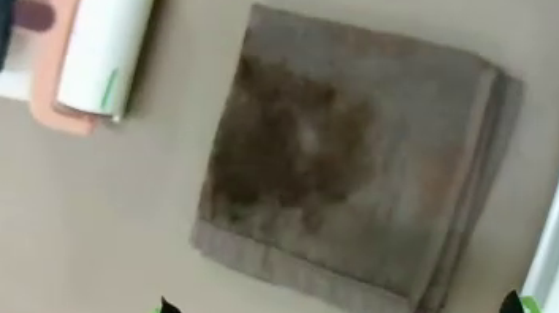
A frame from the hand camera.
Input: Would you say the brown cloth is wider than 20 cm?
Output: Nope
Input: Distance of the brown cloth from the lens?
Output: That's 33.2 cm.
